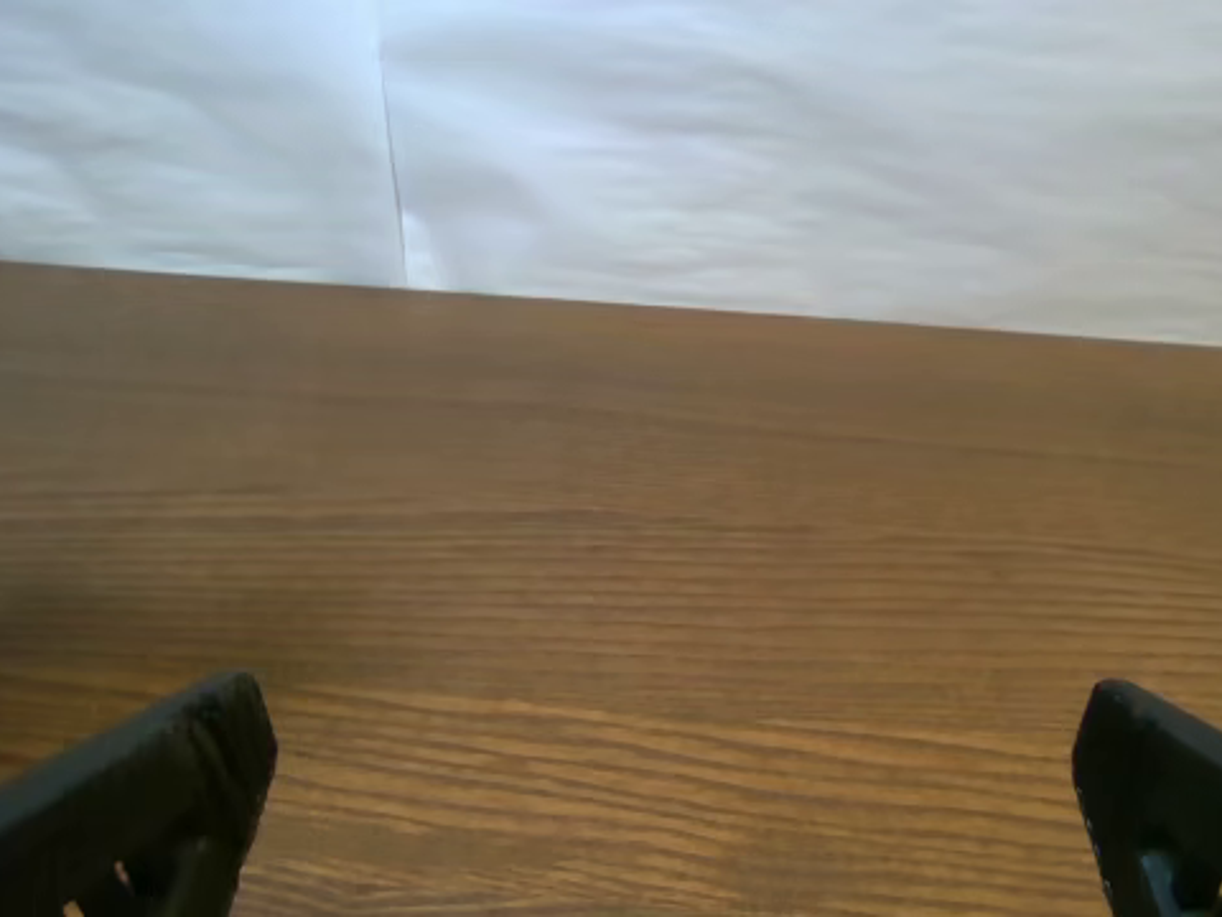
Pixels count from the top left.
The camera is 24.8 cm above the table.
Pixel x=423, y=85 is 14.9 cm above the table.
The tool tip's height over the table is 16.9 cm.
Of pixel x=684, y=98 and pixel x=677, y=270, pixel x=677, y=270 is lower.
